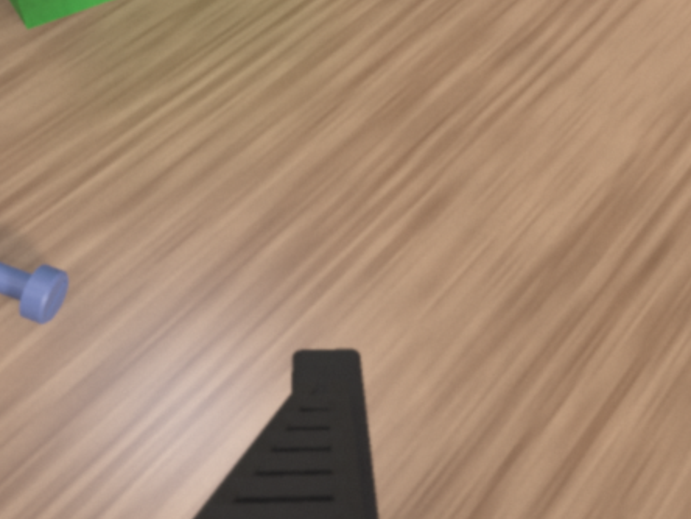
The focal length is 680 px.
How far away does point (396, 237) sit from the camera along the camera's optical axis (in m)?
0.16

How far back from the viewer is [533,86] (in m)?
0.19

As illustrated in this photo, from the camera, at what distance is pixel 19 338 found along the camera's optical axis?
137 millimetres

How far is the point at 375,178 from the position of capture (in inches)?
6.60

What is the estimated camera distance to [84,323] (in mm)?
140

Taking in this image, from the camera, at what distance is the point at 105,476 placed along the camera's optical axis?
130mm

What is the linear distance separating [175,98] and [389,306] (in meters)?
0.07

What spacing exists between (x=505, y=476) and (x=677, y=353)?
2.19 inches

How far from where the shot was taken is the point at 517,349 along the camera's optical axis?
0.16 m

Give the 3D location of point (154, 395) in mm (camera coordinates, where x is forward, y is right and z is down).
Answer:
(138, -39, 27)

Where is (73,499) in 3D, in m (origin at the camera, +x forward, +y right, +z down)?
(0.128, -0.051, 0.045)

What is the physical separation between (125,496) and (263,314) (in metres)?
0.04

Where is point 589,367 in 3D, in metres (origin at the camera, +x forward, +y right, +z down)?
(0.160, 0.057, 0.025)

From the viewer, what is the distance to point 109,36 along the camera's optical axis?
0.551 ft

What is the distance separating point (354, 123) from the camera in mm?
172
